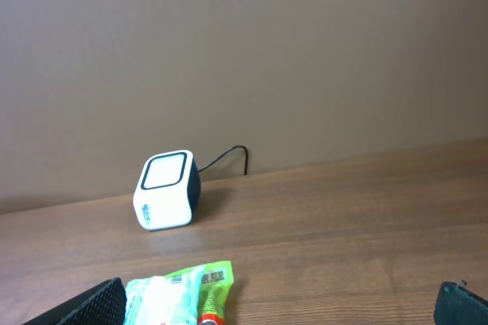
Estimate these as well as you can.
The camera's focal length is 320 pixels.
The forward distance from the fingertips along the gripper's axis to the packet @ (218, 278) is 0.20 metres.
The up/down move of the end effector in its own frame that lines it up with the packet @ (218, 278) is 0.17 metres down.
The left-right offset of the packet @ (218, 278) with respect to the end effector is 0.07 metres left.
